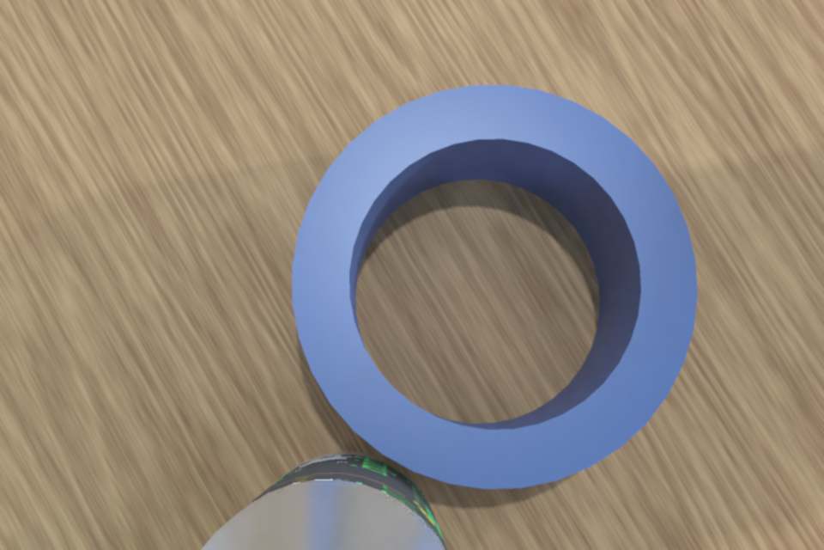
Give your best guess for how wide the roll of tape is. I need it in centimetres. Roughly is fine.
About 10 cm, judging by the image.
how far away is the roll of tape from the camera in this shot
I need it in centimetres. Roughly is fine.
It's roughly 26 cm from the lens.
